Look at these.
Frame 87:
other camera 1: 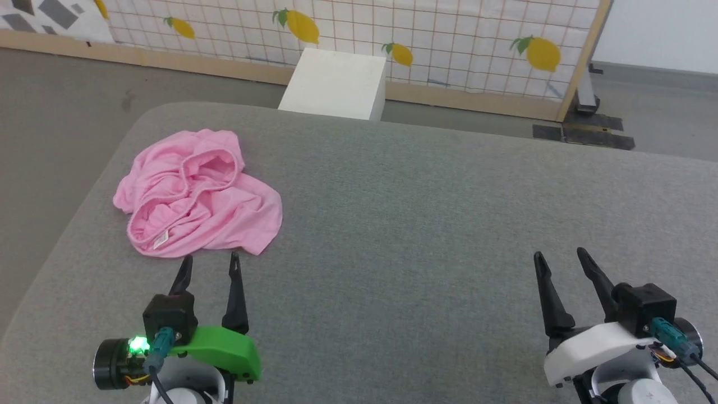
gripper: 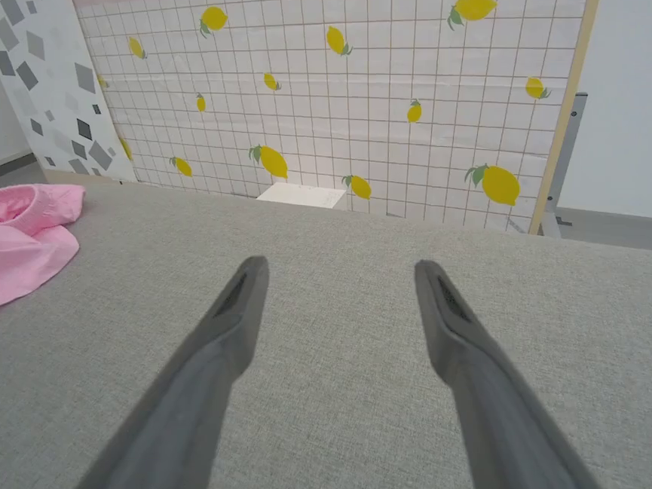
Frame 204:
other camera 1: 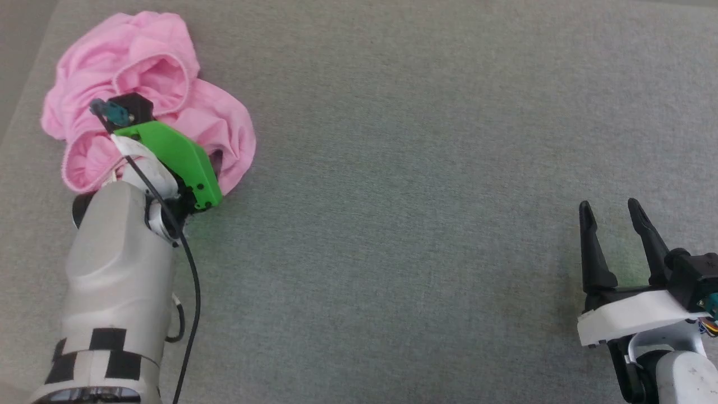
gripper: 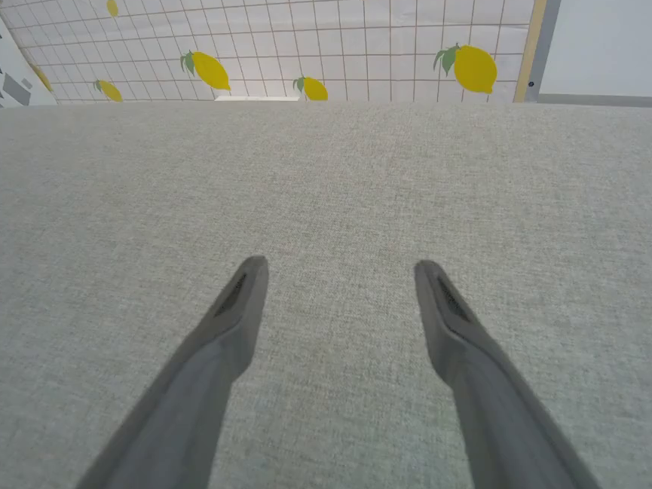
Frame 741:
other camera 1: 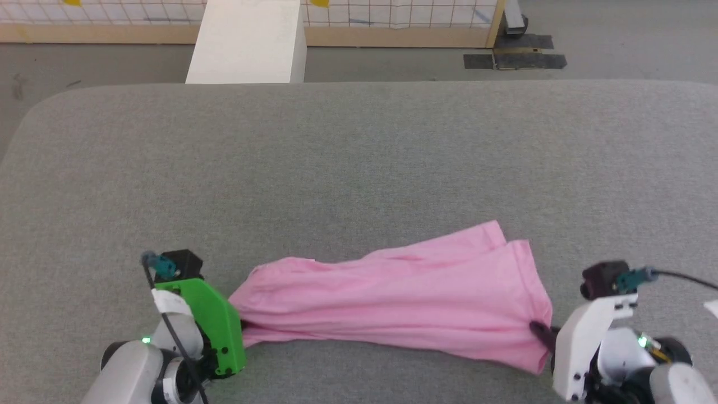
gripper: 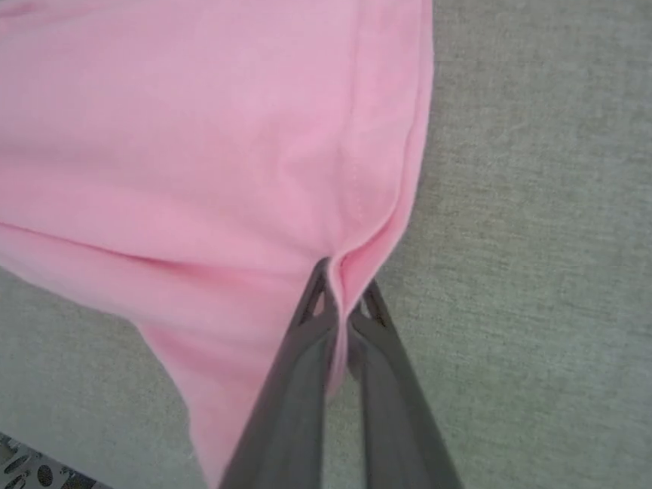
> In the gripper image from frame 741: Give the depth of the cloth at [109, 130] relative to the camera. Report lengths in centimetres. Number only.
13.2
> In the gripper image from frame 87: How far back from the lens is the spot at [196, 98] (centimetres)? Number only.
100.9
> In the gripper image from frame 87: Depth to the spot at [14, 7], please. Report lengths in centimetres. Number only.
106.5
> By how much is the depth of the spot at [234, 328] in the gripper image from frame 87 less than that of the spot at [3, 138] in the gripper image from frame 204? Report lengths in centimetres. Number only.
25.3
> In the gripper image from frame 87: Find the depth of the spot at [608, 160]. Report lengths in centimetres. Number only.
86.9
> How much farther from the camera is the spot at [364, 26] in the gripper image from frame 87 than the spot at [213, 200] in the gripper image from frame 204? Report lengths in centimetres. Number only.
53.8
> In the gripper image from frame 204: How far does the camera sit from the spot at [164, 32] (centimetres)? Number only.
81.9
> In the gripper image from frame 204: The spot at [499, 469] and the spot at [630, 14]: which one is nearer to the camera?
spot at [499, 469]
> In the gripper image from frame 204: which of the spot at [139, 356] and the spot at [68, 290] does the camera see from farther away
spot at [68, 290]
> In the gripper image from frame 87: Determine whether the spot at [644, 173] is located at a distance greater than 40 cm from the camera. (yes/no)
Yes
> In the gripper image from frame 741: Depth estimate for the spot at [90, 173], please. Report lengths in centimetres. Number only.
13.9
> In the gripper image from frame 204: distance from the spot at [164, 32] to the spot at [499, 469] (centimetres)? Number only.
99.7
